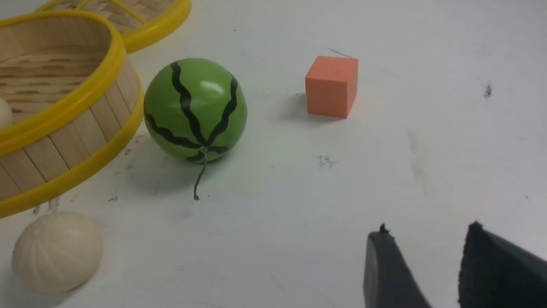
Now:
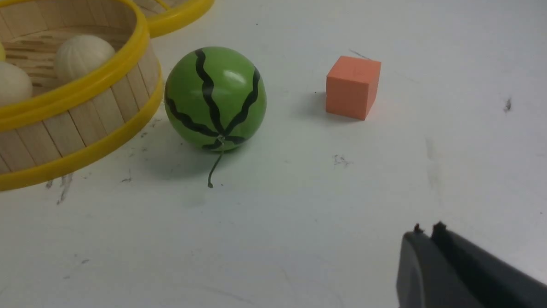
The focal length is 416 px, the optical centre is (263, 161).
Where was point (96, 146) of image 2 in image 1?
[81, 167]
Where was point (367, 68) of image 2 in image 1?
[345, 66]
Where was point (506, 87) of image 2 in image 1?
[485, 73]
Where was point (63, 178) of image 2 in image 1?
[49, 203]
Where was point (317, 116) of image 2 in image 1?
[300, 118]
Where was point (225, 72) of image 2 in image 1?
[202, 83]
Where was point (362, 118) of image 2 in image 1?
[345, 116]
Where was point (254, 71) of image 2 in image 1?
[231, 79]
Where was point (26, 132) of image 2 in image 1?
[8, 161]
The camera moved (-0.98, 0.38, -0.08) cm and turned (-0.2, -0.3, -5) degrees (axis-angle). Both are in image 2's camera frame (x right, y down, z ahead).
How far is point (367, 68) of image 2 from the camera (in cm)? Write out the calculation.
In image 1: (345, 66)
Lens distortion: small
Without the rotation = (345, 66) rotated by (0.2, 0.3, 5) degrees = (355, 72)
Parallax in x = 355 - 367 = -12 px
Pixels from centre = 355 - 263 = 92 px
Depth = (focal length * move right - pixels from centre * move ahead) / parallax = (416 * (-0.98) - 92 * (-0.08)) / (-12) = (-407.68 - (-7.36)) / (-12) = -400.32 / (-12) = 33.4 cm
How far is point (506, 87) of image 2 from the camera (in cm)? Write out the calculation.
In image 1: (485, 73)
Lens distortion: small
Without the rotation = (485, 73) rotated by (0.2, 0.3, 5) degrees = (495, 91)
Parallax in x = 495 - 506 = -11 px
Pixels from centre = 495 - 263 = 232 px
Depth = (focal length * move right - pixels from centre * move ahead) / parallax = (416 * (-0.98) - 232 * (-0.08)) / (-11) = (-407.68 - (-18.56)) / (-11) = -389.12 / (-11) = 35.4 cm
